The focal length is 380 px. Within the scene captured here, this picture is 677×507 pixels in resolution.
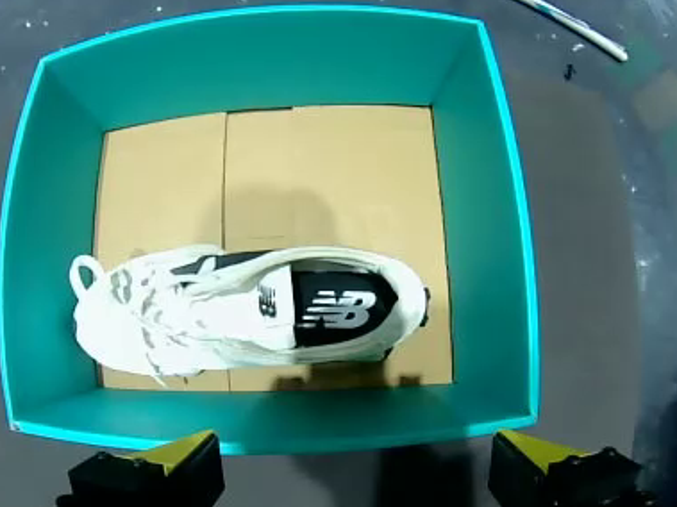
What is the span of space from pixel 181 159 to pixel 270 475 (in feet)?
1.051

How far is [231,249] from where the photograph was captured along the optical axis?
0.342 m

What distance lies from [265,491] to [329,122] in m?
0.369

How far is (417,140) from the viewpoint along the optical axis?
37.2 centimetres

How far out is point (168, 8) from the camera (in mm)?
1163

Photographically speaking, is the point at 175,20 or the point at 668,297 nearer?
the point at 175,20

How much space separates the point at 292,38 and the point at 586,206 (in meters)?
0.374

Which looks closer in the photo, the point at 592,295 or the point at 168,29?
the point at 168,29

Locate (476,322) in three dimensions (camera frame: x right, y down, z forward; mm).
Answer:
(112, 54, 290)

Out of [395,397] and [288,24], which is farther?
[395,397]

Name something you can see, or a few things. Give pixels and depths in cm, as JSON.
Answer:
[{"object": "teal shoebox", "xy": [490, 249], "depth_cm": 26.4}]

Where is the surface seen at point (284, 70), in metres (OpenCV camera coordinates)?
(-0.048, -0.164, 0.309)

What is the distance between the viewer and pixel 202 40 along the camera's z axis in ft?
0.834

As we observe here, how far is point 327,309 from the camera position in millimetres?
288

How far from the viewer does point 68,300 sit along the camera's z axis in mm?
282

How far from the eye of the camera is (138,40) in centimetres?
23.7

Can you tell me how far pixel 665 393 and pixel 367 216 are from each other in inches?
69.28

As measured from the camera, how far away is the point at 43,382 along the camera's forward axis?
22.3 cm
